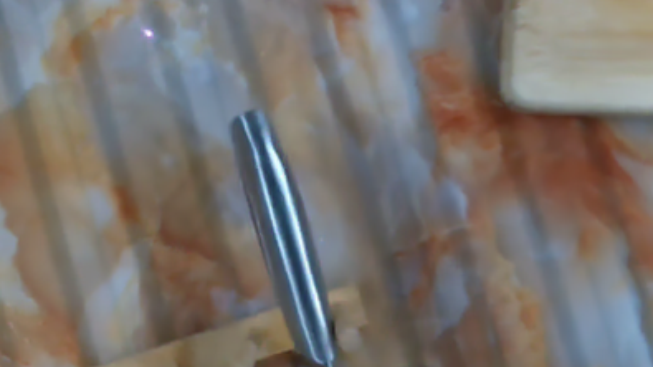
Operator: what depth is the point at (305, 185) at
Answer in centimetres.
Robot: 39.0 cm
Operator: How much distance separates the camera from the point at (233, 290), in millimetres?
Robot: 386 mm
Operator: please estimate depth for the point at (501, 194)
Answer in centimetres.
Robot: 39.3 cm
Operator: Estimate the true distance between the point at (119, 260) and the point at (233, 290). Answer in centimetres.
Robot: 6.1 cm
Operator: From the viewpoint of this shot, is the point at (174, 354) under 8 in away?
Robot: no
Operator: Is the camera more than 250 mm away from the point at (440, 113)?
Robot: yes
